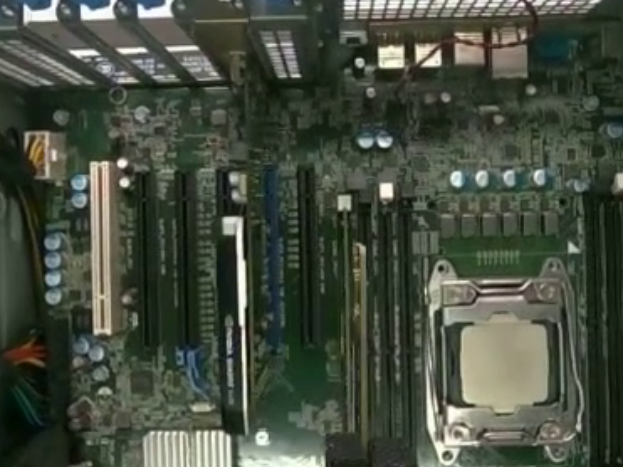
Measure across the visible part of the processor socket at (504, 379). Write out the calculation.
Real span ≈ 8.4 cm
Opposite edges: (500, 278), (507, 446)
Apparent span = sqrt((507 - 500)^2 + (446 - 278)^2) = 168 px
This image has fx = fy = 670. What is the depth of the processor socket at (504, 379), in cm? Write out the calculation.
Depth = focal length * real span / apparent span = 670 * 8.4 / 168 = 33.5 cm
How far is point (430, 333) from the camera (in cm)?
33.5
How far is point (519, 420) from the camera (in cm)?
33.0
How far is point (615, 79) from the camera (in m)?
0.338
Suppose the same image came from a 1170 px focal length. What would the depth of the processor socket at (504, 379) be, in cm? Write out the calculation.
Depth = focal length * real span / apparent span = 1170 * 8.4 / 168 = 58.5 cm
